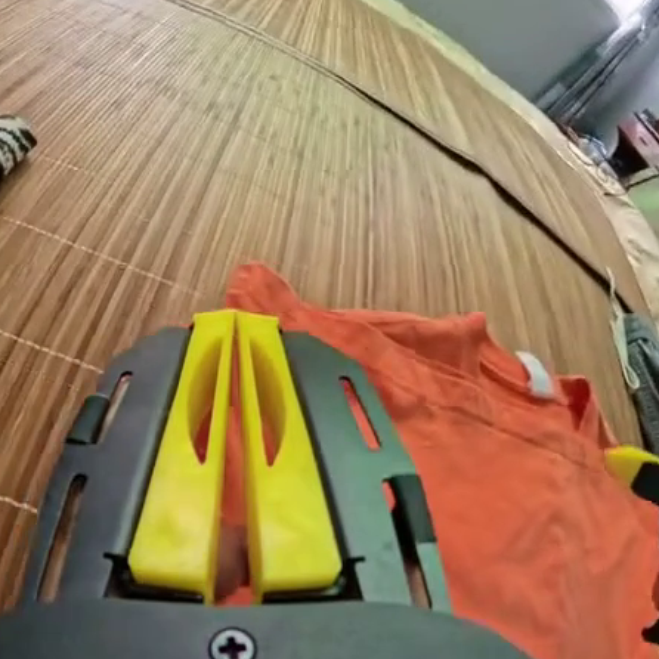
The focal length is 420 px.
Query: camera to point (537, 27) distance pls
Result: approximately 166.2 cm
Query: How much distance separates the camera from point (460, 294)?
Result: approximately 38.8 cm
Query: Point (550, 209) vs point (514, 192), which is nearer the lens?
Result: point (514, 192)
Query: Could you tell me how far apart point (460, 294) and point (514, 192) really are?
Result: approximately 34.6 cm
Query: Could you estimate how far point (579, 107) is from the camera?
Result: approximately 187.1 cm
